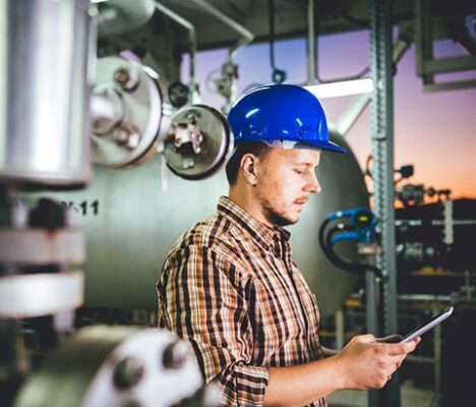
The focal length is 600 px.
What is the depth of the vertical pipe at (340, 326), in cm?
443.0
